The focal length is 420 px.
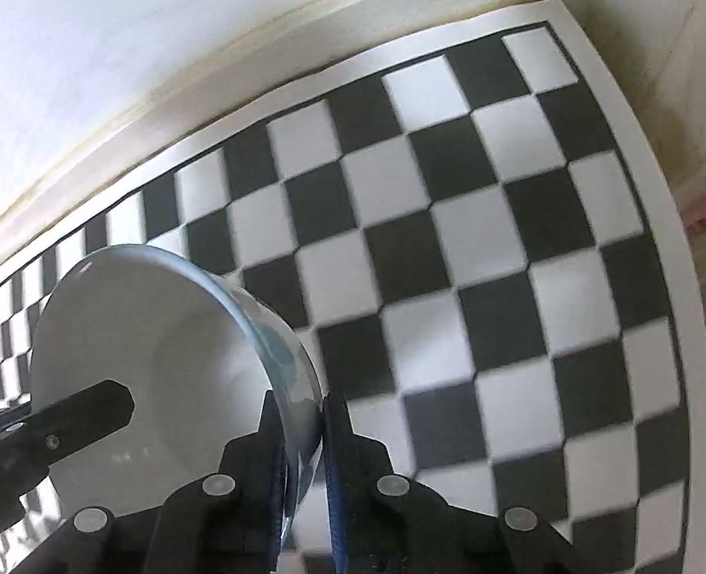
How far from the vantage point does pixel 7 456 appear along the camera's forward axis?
9.9 centimetres

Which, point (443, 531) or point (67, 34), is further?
point (67, 34)

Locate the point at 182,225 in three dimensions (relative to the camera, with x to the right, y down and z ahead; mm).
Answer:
(-113, -42, 260)

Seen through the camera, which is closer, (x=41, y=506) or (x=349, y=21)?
(x=349, y=21)

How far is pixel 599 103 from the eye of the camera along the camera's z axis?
183 millimetres

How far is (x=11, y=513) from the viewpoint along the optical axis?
8.5 centimetres

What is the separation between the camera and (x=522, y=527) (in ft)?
0.21

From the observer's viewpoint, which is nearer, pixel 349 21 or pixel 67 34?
pixel 67 34

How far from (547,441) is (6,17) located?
34.4cm

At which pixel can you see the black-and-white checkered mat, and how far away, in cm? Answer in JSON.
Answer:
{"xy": [475, 245], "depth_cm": 20.1}

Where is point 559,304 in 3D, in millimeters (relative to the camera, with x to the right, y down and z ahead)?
(101, 8, 186)

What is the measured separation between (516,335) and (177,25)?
0.790ft

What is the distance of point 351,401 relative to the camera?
0.702 feet

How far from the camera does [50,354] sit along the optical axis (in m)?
0.13

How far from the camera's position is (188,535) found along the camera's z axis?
0.06 metres

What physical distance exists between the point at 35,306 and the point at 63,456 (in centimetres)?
28.8

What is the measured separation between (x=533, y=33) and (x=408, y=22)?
0.08 m

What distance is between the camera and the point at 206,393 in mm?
160
